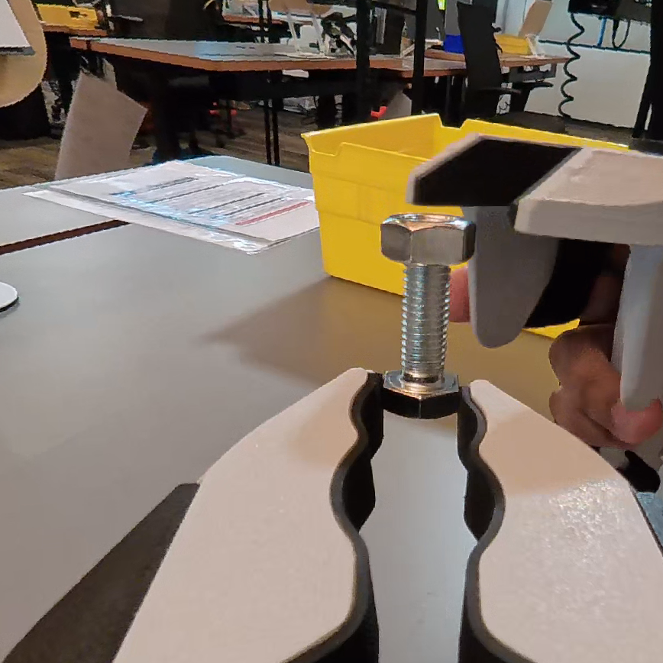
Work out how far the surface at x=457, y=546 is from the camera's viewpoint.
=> 0.24 metres.
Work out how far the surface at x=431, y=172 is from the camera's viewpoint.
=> 0.14 metres.
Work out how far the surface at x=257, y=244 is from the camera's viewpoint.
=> 0.58 metres.
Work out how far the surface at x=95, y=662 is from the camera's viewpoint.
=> 0.07 metres.
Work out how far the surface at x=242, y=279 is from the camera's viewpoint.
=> 0.51 metres.
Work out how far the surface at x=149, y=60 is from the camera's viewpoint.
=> 2.60 metres.
